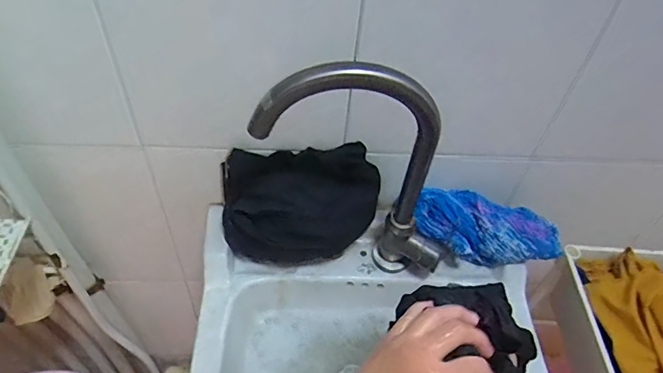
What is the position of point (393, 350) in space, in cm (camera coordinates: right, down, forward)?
(4.7, 12.4, 35.8)

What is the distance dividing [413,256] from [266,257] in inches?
7.89

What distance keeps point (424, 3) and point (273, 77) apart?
0.684 feet

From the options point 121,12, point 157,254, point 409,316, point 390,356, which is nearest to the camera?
point 390,356

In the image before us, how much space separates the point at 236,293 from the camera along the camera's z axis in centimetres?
64.2

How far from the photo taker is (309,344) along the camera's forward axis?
0.670 metres

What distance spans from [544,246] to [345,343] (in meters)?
0.306

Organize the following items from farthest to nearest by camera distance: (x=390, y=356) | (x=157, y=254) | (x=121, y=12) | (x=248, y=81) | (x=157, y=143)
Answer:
1. (x=157, y=254)
2. (x=157, y=143)
3. (x=248, y=81)
4. (x=121, y=12)
5. (x=390, y=356)

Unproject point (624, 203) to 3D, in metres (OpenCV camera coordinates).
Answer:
(0.481, 0.028, 0.776)

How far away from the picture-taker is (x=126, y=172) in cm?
65.4

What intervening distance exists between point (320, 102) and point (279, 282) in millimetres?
258

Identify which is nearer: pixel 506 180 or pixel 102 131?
pixel 102 131

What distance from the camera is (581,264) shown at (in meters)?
0.688

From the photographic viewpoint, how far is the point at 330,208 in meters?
0.622

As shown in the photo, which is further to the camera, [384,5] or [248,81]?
[384,5]

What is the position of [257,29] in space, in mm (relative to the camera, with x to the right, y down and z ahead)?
(-78, -166, 499)

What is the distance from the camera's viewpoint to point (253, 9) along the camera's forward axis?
1.593 feet

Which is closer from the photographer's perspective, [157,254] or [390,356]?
[390,356]

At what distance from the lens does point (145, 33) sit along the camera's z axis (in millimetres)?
499

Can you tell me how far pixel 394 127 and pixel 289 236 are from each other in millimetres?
199

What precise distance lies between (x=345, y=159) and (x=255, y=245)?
0.165 meters

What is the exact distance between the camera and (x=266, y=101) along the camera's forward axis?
432mm

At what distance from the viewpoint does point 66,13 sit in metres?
0.478
